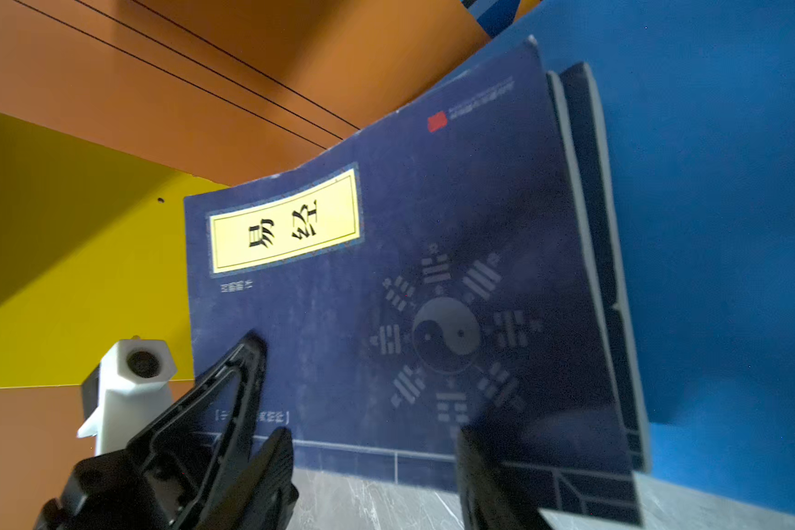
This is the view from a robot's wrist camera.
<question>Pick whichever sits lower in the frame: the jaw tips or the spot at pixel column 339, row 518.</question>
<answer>The spot at pixel column 339, row 518.</answer>
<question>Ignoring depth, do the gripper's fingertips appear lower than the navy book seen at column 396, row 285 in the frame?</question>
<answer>Yes.</answer>
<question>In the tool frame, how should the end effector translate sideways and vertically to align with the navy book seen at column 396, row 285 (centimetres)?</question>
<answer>Right: 1.1 cm and up: 2.4 cm.</answer>
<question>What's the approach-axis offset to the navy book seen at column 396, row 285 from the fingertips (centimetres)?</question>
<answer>4.7 cm.</answer>
